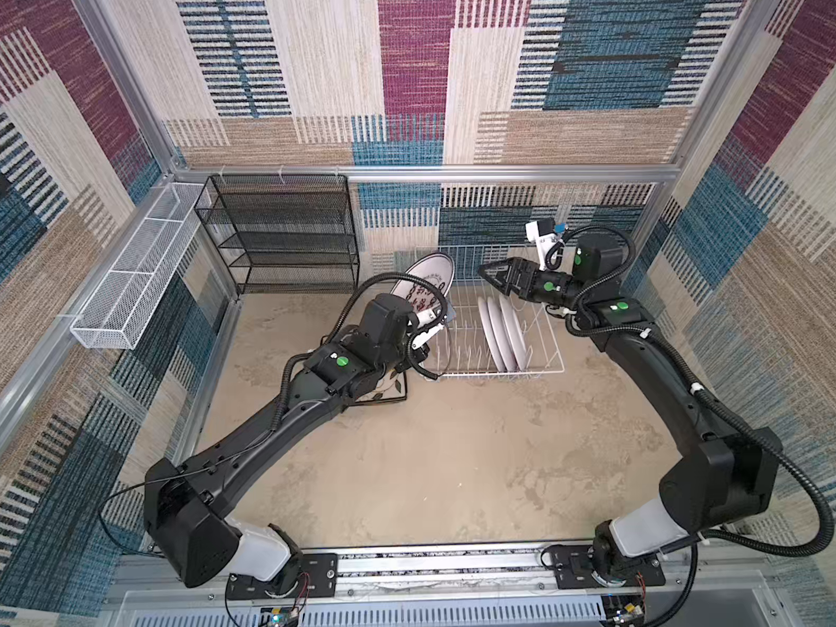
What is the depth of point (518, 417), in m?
0.953
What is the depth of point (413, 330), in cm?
66.9
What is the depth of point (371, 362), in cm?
55.2
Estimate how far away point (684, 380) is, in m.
0.491
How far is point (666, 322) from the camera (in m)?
1.043
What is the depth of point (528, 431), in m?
0.933
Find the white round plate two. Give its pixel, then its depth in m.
(492, 343), 0.897 m
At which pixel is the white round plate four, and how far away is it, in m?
(512, 322), 0.932 m
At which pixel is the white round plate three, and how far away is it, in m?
(499, 325), 0.920 m
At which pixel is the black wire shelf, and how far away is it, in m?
(283, 234), 1.121 m
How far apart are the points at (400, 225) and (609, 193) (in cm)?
55.2
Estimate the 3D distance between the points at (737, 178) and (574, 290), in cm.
47.6
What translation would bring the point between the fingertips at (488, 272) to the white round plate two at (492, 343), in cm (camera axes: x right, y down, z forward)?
3.6, 14.2, 13.8
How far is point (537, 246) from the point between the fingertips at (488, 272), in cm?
10.6
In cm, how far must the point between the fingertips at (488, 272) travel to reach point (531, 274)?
11.0
